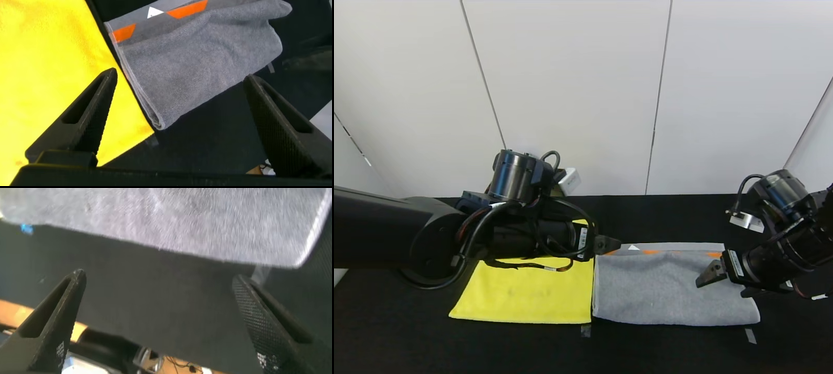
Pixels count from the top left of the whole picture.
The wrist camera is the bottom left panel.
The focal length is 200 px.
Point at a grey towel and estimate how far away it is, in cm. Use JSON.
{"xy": [162, 212], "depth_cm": 19.9}
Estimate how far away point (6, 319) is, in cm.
202.2
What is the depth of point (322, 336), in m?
0.213
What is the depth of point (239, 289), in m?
0.117
